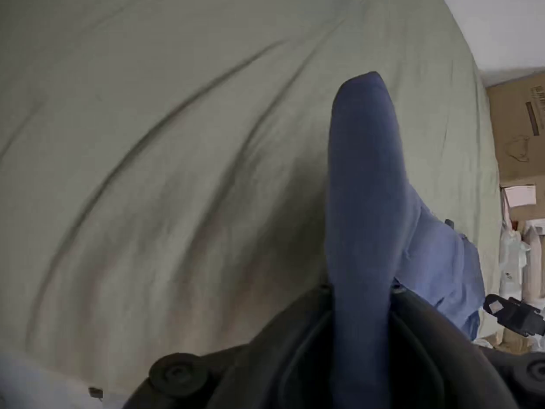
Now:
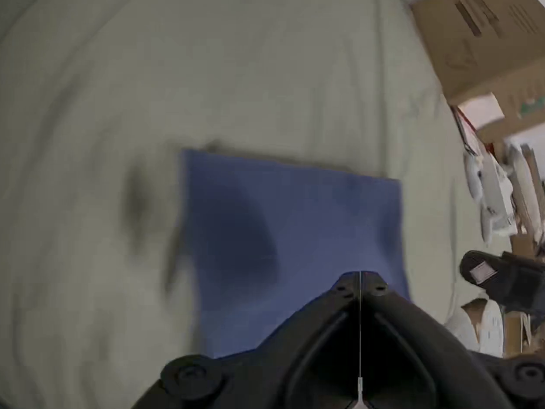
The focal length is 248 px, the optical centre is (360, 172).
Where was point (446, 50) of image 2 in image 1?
[508, 139]
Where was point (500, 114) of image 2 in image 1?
[533, 201]
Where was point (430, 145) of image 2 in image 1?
[489, 219]
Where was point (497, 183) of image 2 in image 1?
[517, 256]
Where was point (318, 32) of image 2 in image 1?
[459, 127]
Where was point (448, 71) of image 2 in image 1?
[506, 157]
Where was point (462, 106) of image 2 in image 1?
[508, 188]
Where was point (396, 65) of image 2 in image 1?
[483, 154]
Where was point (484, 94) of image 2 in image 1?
[528, 184]
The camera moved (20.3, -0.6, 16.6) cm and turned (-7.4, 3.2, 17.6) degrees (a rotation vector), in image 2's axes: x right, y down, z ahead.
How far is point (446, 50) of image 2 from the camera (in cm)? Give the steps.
Same point in image 1: (508, 139)
Lens distortion: too large to triangulate
Estimated depth ≈ 83.6 cm
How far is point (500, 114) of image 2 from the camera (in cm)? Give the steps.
Same point in image 1: (533, 201)
Lens distortion: too large to triangulate
Estimated depth ≈ 88.8 cm
